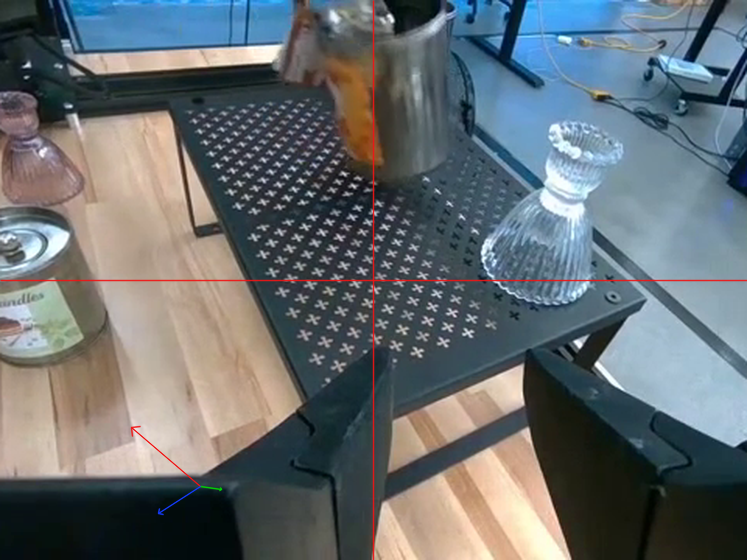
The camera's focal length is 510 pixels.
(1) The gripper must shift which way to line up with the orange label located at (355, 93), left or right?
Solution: The orange label located at (355, 93)? left.
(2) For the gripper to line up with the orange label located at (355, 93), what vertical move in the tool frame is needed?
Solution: Roughly 5.4 cm up.
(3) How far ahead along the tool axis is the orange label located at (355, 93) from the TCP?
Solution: Around 21.5 cm to go.
